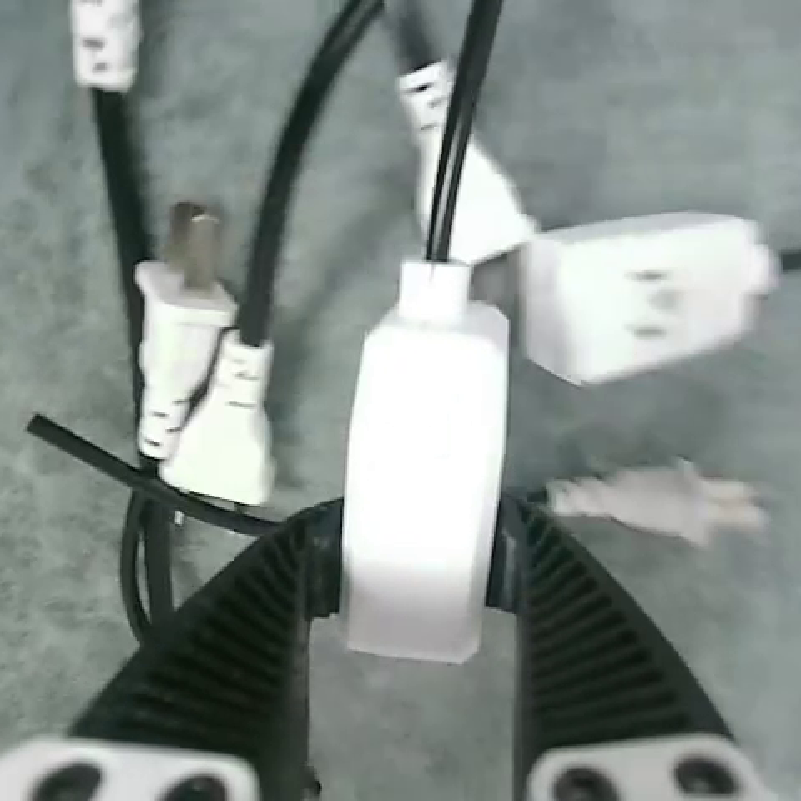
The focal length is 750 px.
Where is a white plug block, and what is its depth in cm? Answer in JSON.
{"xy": [631, 296], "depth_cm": 15.9}
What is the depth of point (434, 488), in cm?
11.9
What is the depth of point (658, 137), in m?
0.159
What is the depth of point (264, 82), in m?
0.143
